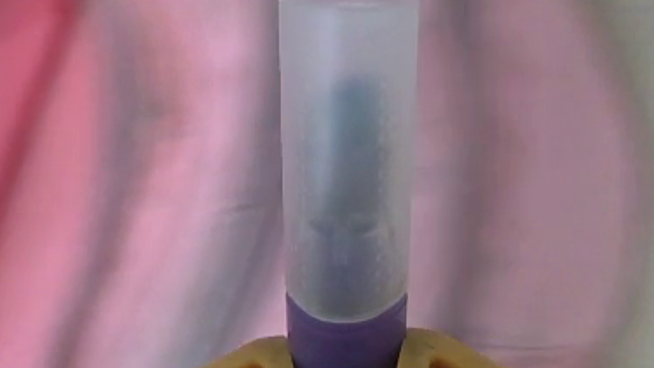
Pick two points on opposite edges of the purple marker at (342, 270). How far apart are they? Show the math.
Actual size ≈ 1.4 cm
Edge pixels: (288, 270), (407, 270)
Apparent size = 407 - 288 = 119 px
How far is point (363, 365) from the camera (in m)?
0.079
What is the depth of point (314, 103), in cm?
7.4
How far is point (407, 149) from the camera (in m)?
0.079
